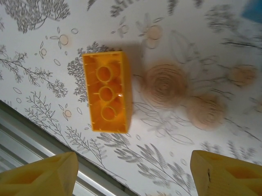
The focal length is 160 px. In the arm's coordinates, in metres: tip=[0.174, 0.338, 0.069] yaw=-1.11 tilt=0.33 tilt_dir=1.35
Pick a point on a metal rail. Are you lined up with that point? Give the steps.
Metal rail: pixel (24, 138)
Spot straight below the gripper: (149, 123)
Error right in the picture ~ -0.150 m
Error up in the picture ~ -0.033 m
Picture right, in the arm's axes = (cos(yaw), sin(yaw)) = (cos(-1.11), sin(-1.11)) = (0.445, -0.896)
Picture up, in the arm's axes = (-sin(yaw), cos(yaw)) = (0.896, 0.445)
Move = error right * picture right + error up * picture up = -0.150 * (0.445, -0.896) + (-0.033) * (0.896, 0.445) = (-0.096, 0.120) m
New position = tip + move = (0.174, 0.338) + (-0.096, 0.120) = (0.078, 0.458) m
Length of the move = sqrt((-0.096)**2 + 0.120**2) = 0.154 m
Lined up (within 0.02 m)? 0.154 >= 0.02, so no
